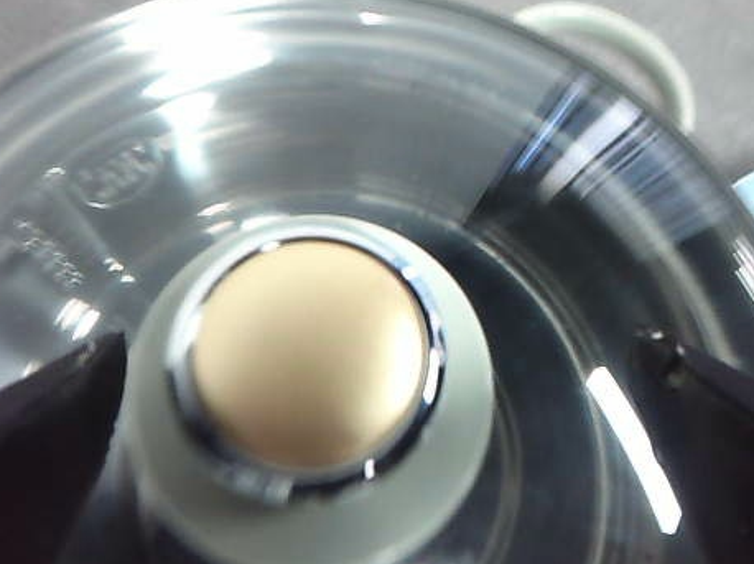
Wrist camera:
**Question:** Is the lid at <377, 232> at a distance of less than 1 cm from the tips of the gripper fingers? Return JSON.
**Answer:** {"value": false}

